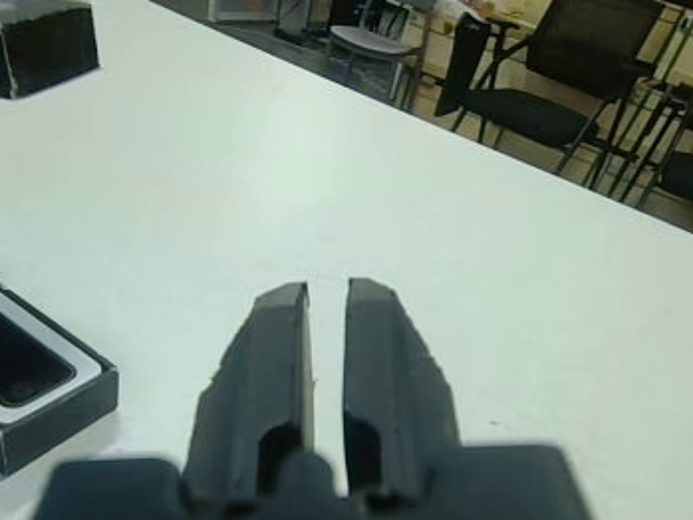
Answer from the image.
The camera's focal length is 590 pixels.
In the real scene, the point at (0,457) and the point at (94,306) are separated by 103 millimeters, point to point.
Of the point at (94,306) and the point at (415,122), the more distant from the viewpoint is the point at (415,122).
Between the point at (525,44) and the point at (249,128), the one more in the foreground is the point at (249,128).
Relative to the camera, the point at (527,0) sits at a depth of 2712 millimeters.
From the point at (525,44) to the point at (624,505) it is 2446 millimeters.
